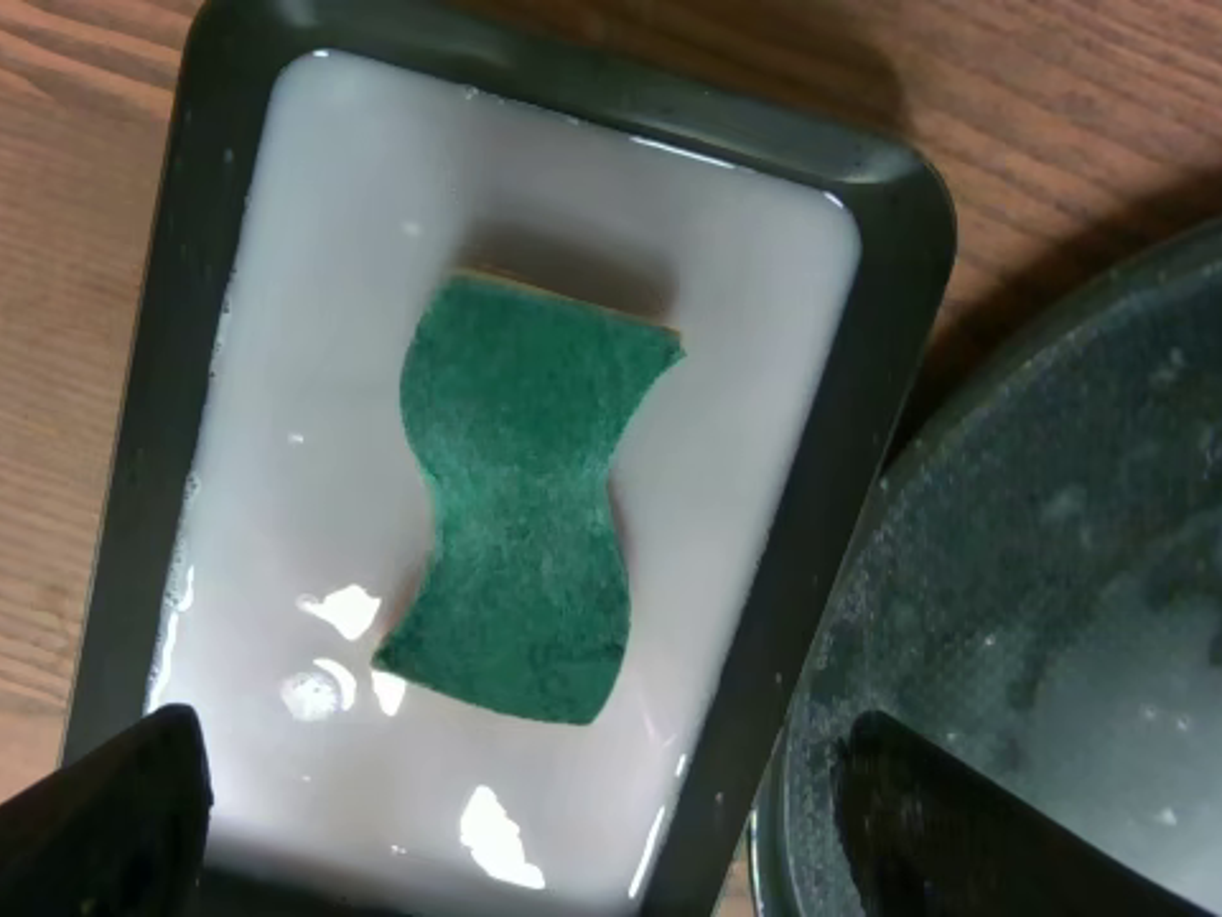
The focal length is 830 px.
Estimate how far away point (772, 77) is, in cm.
22.8
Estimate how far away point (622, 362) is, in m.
0.212
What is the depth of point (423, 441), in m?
0.216
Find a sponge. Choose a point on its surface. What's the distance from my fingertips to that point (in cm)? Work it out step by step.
Where the fingertips would meet: at (512, 753), depth ≈ 9.5 cm
Sponge: at (530, 368), depth ≈ 21.0 cm
Forward = object depth − fingertip depth = 21.0 − 9.5 = 11.5 cm
Right of the fingertips ≈ 0.3 cm
Down from the fingertips ≈ -5.7 cm
Straight-line distance = √(forward² + right² + down²) = √(11.5² + 0.3² + (-5.7)²) = 12.8 cm
